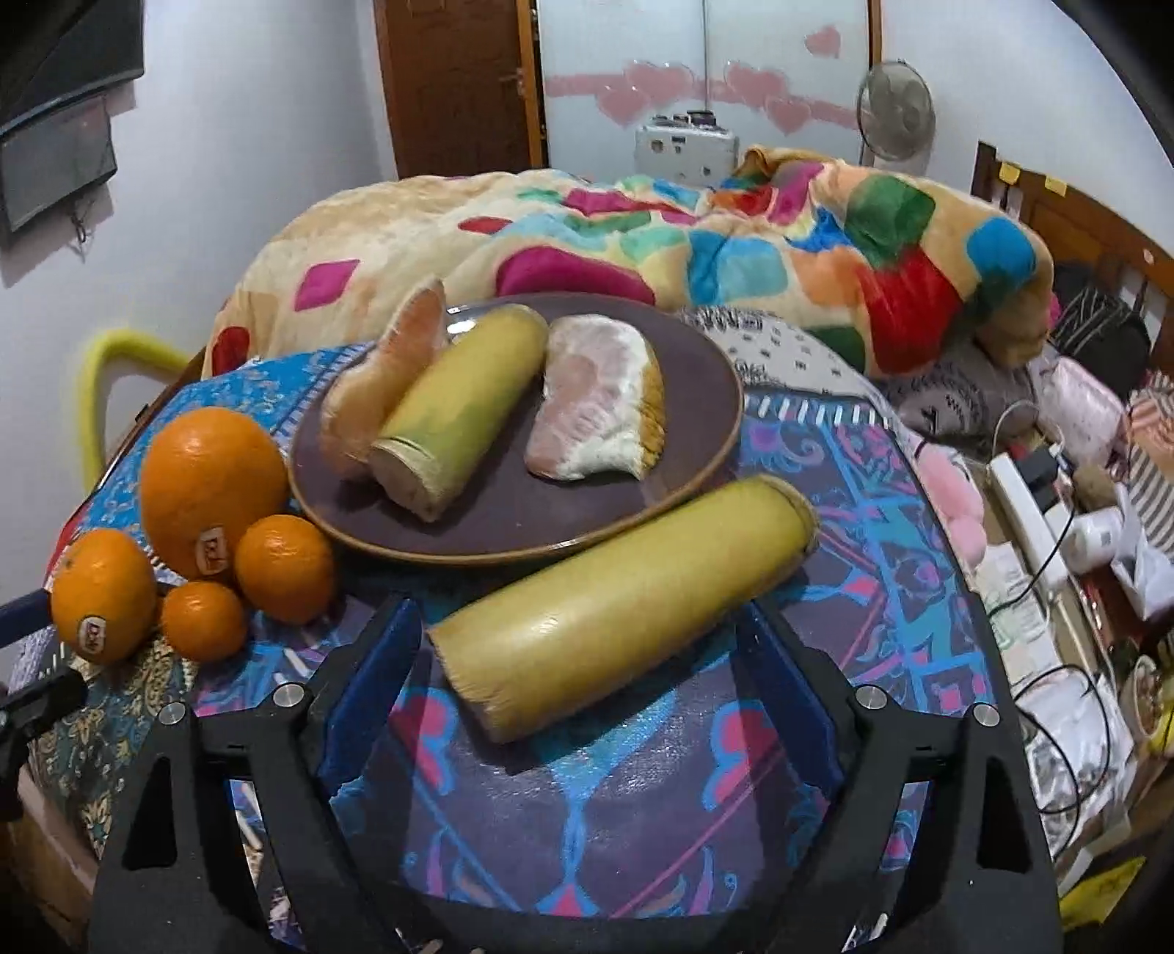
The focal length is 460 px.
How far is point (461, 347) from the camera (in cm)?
17.5
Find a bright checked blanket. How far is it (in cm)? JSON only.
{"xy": [734, 235], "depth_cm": 48.5}
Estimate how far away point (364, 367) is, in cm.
14.8
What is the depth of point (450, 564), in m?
0.116
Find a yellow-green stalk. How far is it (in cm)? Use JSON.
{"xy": [624, 595], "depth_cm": 10.0}
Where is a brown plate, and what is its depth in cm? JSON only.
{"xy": [705, 412], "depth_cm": 16.7}
